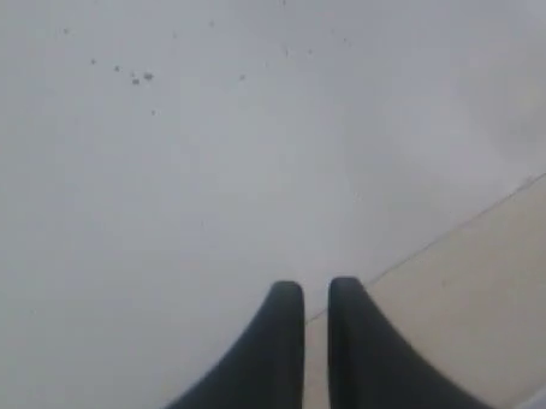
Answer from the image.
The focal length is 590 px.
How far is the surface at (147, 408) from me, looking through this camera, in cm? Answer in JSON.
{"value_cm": 61.5}
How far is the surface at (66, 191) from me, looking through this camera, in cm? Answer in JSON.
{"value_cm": 46.7}
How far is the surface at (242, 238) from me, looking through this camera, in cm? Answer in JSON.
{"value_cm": 54.5}
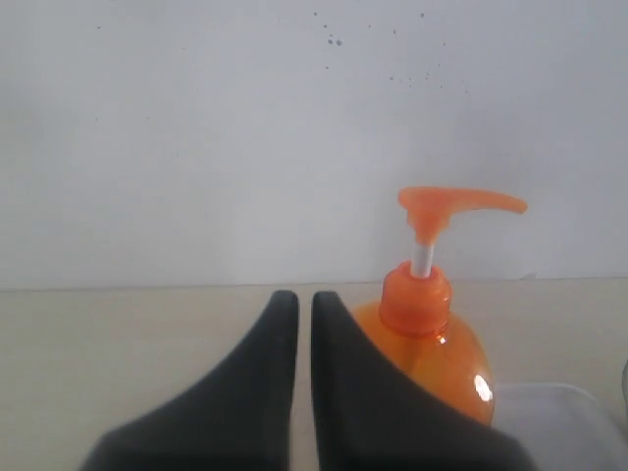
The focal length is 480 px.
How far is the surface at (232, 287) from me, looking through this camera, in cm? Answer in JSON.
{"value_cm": 65.4}
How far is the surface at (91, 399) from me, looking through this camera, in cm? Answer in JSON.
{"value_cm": 48.2}
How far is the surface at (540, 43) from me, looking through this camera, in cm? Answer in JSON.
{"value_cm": 54.4}
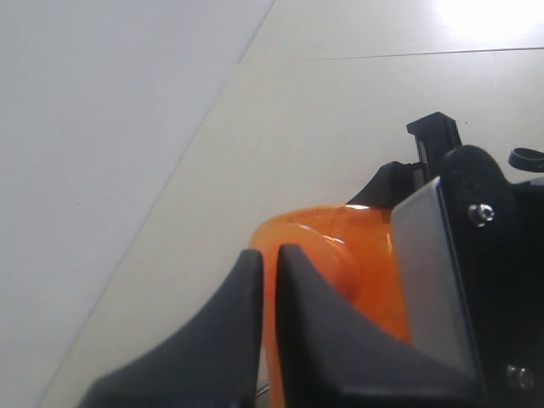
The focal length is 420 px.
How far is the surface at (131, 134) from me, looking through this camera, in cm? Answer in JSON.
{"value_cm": 51.7}
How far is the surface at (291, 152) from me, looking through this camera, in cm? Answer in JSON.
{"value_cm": 49.9}
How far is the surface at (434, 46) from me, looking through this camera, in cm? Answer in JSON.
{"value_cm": 54.5}
